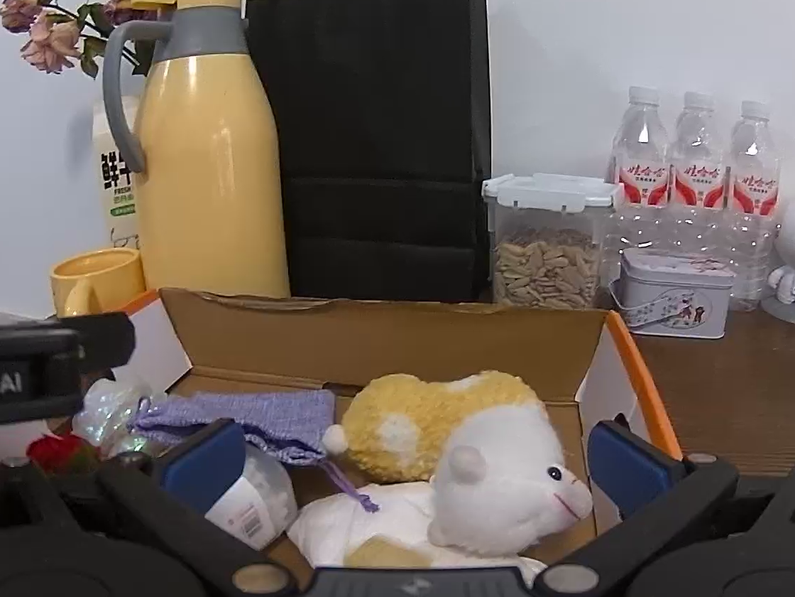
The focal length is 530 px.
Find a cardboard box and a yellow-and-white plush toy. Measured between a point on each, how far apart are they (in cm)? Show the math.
Cardboard box: at (580, 362), depth ≈ 33.0 cm
Yellow-and-white plush toy: at (395, 429), depth ≈ 24.8 cm
Offset in the image plane ≈ 11.8 cm
Depth offset = 33.0 − 24.8 = 8.2 cm
Straight-line distance = √(offset in the image plane² + depth offset²) = √(11.8² + 8.2²) = 14.4 cm
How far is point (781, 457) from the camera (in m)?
0.27
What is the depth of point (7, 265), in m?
0.88
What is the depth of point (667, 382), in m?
0.37
